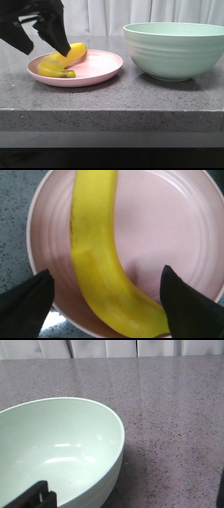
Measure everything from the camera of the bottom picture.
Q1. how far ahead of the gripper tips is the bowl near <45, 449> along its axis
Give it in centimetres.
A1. 24.1

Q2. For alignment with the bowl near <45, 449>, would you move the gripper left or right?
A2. left

